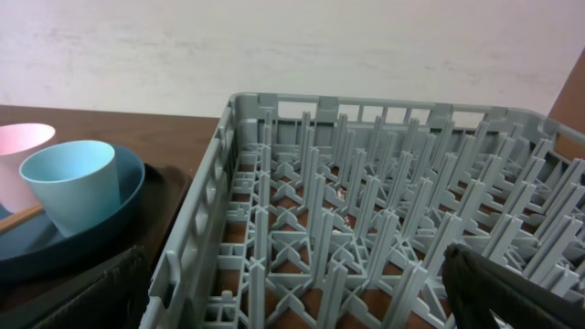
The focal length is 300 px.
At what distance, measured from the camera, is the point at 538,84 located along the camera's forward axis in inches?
22.76

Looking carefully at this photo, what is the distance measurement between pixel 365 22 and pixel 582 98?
1.421 feet

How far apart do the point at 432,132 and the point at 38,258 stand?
494 mm

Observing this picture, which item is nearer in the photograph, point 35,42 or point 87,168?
point 87,168

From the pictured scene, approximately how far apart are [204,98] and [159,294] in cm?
48.7

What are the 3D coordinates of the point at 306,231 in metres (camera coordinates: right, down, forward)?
(0.018, 0.074, 0.319)

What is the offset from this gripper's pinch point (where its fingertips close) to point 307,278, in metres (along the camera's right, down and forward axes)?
(0.017, 0.071, 0.177)

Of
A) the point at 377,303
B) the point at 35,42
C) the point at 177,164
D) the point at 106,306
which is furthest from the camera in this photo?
the point at 35,42

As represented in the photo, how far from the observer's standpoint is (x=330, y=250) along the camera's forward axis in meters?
0.32

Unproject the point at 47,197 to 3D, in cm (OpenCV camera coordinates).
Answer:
(-21.8, 3.1, 26.4)

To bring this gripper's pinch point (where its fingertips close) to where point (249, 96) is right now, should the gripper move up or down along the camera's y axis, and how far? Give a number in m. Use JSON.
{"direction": "up", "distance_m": 0.136}

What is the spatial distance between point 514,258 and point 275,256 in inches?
10.35

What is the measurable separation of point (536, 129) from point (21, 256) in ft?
2.06

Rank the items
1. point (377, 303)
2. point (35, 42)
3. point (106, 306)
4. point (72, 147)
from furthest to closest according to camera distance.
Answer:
point (35, 42), point (72, 147), point (377, 303), point (106, 306)

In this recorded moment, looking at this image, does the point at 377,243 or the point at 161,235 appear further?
the point at 161,235

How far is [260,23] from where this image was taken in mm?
526

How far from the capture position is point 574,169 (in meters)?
0.34

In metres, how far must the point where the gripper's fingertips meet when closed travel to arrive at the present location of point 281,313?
0.18

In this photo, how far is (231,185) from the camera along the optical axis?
380 mm

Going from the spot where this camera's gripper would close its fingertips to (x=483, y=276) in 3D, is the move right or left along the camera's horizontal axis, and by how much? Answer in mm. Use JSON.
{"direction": "right", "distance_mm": 50}

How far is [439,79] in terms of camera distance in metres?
0.57

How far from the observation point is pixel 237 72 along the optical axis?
1.866 ft

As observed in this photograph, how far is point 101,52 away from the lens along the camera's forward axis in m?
0.55

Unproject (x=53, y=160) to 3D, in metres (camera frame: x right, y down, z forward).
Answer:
(-0.241, -0.003, 0.300)

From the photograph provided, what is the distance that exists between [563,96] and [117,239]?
80.3 centimetres

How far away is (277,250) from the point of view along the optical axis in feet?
0.99

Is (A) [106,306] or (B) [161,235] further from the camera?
(B) [161,235]
